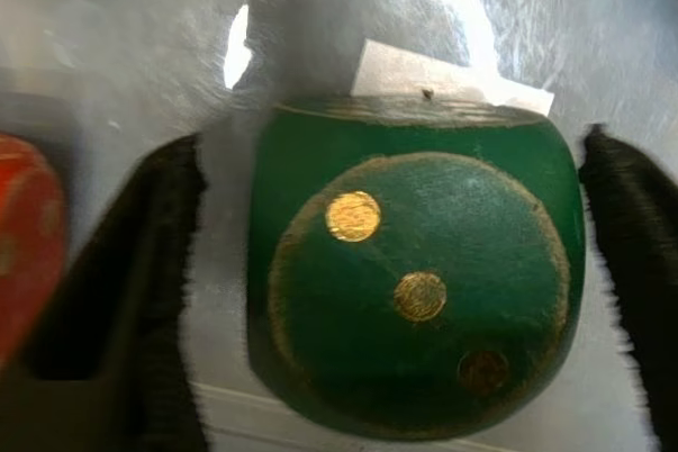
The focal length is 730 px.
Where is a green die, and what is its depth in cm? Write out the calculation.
Location: (414, 245)
Edges: (248, 266), (582, 271)
Apparent size = sqrt((582 - 248)**2 + (271 - 266)**2) = 334 px
Actual size ~ 4.7 cm
Distance from the camera = focal length * actual size / apparent size = 730 * 4.7 / 334 = 10.3 cm
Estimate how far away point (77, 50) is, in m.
0.148
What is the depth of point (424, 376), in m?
0.101
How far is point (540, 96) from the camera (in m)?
0.151
